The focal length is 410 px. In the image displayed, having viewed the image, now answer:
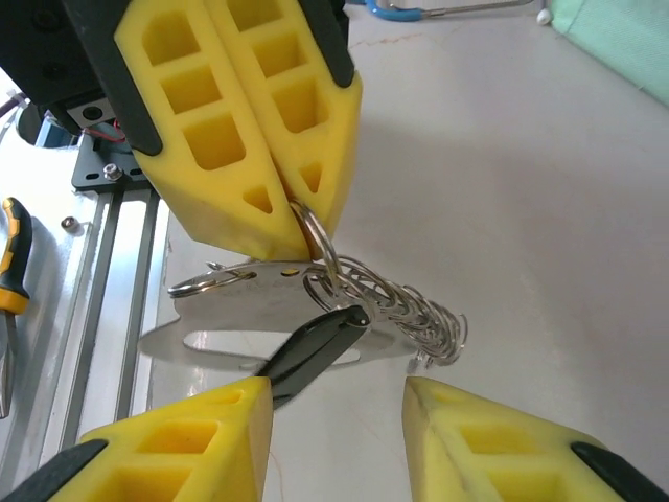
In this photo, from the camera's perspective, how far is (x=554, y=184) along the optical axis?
0.309 m

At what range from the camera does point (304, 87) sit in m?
0.089

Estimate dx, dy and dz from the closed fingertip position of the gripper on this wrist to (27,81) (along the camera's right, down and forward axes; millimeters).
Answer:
(-84, -79, 16)

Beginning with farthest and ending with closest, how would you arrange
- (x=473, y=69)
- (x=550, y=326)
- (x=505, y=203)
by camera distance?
(x=473, y=69) > (x=505, y=203) > (x=550, y=326)

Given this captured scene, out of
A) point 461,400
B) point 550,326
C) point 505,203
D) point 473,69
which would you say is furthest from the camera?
point 473,69

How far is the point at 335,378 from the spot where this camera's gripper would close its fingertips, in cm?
15.7

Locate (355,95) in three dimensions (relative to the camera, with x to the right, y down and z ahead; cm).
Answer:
(0.5, -3.4, 9.1)

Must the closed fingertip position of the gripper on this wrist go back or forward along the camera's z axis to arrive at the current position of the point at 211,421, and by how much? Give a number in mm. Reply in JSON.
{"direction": "back", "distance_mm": 23}

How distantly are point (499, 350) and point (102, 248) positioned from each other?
0.280 meters

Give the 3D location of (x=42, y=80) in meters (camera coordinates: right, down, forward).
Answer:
(-0.079, -0.047, 0.111)

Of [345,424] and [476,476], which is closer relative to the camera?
[476,476]

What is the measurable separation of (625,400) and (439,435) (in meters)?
0.231

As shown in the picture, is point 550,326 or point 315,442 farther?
point 550,326

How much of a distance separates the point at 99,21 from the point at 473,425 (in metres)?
0.105

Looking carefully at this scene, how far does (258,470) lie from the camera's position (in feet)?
0.266

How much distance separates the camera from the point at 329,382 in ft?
0.801

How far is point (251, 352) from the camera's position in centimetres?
25.5

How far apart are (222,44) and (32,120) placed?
38.4 cm

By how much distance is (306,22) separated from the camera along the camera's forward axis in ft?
0.294

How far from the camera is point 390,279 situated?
276 millimetres

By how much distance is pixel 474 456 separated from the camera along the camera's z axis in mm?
60

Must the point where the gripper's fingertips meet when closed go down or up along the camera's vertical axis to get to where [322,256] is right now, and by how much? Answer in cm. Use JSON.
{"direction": "up", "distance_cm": 3.2}

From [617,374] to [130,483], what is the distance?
269mm

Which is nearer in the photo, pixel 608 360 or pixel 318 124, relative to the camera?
pixel 318 124

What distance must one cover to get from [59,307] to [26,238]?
58 mm

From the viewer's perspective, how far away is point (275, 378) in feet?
0.327

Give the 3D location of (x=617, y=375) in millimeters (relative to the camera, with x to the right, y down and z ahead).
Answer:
(167, 73, 239)
